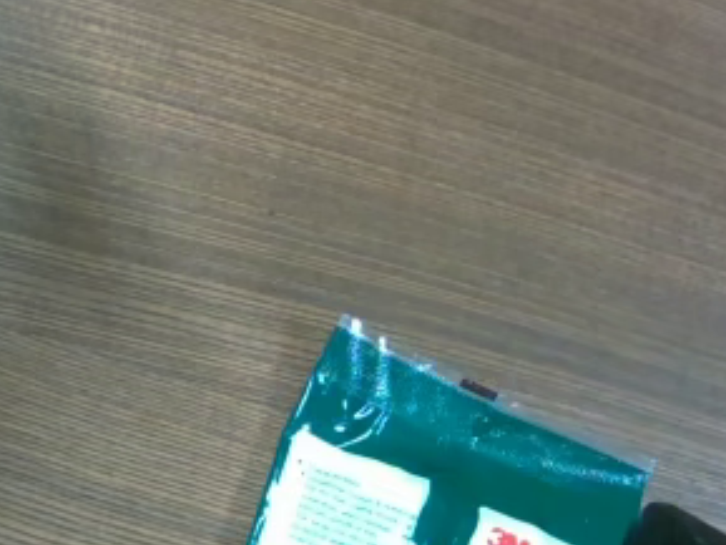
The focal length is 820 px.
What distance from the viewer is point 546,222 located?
0.373m

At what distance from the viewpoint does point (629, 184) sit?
15.50 inches

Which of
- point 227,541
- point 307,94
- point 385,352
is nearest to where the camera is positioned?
point 227,541

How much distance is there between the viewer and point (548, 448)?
33.1 cm

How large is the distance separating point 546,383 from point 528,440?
0.102 feet

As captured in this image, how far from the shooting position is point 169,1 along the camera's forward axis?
339mm

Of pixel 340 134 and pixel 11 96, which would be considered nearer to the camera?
pixel 11 96

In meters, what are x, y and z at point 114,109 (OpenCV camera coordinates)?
(-0.100, -0.066, 0.316)

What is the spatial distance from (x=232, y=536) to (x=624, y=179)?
23.5 centimetres

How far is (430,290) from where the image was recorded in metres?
0.343

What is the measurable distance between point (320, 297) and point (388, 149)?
74 mm

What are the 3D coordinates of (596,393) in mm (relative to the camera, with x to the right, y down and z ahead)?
(92, 49, 357)

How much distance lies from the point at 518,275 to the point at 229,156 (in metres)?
0.130

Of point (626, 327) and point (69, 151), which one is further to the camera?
point (626, 327)

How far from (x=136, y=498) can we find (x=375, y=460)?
8.7cm

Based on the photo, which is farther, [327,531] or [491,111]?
[491,111]

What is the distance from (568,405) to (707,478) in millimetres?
65

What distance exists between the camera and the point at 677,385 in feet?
1.219

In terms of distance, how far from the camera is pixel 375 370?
31.6 cm

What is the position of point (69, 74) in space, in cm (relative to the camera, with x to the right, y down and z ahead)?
(-11.8, -8.0, 31.4)

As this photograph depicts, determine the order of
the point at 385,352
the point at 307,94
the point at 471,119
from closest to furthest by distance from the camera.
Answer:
the point at 385,352
the point at 307,94
the point at 471,119

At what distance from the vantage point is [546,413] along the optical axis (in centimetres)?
34.6

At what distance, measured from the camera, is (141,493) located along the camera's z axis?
11.02 inches
